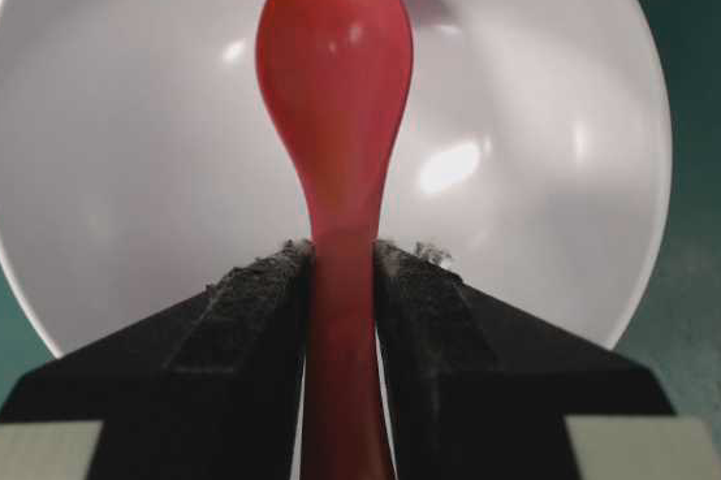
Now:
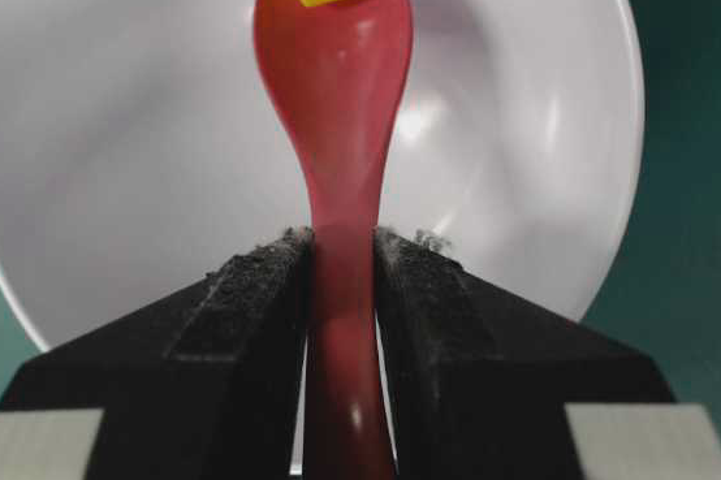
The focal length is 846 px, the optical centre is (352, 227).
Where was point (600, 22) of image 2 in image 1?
[637, 114]
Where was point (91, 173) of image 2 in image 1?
[101, 174]
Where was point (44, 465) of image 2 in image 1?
on the gripper
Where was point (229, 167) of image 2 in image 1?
[234, 155]
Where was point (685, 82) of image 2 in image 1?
[684, 107]
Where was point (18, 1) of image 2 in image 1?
[36, 22]
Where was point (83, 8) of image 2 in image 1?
[100, 18]
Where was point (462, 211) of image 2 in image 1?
[463, 222]
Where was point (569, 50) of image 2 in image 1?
[598, 119]
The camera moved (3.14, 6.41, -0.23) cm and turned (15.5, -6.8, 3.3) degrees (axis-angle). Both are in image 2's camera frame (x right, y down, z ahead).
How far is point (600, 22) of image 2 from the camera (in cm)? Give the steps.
Match in image 1: (637, 114)
Lens distortion: small
With the camera's turn undone = (637, 114) rotated by (-15.5, 6.8, -3.3) degrees = (753, 324)
Parallax in y = 324 − 22 = 302 px
Pixels from centre = 324 − 227 = 97 px
Depth = (focal length × move down − pixels from centre × move ahead) ÷ parallax = (846 × 6.41 − 97 × (-0.23)) ÷ 302 = (5422.86 − (-22.31)) ÷ 302 = 5445.17 ÷ 302 = 18.0 cm
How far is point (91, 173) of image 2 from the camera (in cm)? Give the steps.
Match in image 1: (101, 174)
Lens distortion: small
With the camera's turn undone = (101, 174) rotated by (-15.5, 6.8, -3.3) degrees = (207, 416)
Parallax in y = 416 − 173 = 243 px
Pixels from centre = 416 − 227 = 189 px
Depth = (focal length × move down − pixels from centre × move ahead) ÷ parallax = (846 × 6.41 − 189 × (-0.23)) ÷ 243 = (5422.86 − (-43.47)) ÷ 243 = 5466.33 ÷ 243 = 22.5 cm
